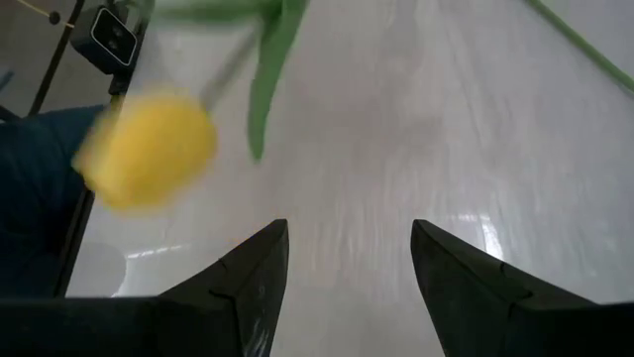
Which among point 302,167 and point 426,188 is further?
point 302,167

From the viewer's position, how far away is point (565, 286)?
0.577ft

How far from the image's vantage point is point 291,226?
0.749 feet

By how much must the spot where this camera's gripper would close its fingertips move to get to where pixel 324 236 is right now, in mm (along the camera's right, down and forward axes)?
(-9, 20, 111)

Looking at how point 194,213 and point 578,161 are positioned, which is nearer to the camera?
point 578,161

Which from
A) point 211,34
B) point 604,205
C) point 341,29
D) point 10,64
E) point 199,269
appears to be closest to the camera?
point 604,205

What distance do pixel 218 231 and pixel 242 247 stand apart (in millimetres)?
170

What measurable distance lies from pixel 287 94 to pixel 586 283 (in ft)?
0.797

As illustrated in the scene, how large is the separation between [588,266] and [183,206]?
27.3 cm

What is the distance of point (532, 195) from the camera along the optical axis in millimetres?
199

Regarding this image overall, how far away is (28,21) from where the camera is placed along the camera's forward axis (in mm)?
2208

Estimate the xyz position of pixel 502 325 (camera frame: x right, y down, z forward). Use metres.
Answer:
(0.035, 0.028, 0.061)

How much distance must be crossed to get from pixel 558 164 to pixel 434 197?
0.263ft

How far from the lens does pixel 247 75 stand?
0.990 feet

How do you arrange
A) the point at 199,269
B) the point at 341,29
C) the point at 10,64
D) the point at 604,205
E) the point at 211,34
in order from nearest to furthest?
1. the point at 604,205
2. the point at 199,269
3. the point at 341,29
4. the point at 211,34
5. the point at 10,64

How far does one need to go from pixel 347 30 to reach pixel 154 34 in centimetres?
22.9

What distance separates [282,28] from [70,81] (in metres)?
2.073

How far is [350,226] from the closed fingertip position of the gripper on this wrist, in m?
0.110

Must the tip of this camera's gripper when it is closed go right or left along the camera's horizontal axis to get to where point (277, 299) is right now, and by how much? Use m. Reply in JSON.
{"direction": "left", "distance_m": 0.023}

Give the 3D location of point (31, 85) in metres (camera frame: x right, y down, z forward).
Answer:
(-1.714, -0.558, 1.873)

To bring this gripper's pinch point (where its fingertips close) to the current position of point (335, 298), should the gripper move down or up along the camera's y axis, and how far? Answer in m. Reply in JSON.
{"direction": "down", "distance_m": 0.056}

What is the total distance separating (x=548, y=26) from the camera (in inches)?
9.75

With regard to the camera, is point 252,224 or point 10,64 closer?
point 252,224

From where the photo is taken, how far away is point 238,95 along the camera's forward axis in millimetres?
294

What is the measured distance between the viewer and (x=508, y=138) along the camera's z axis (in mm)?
218

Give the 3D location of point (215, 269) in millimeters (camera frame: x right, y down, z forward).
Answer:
(-23, 19, 69)

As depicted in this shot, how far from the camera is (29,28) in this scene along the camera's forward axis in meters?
2.164
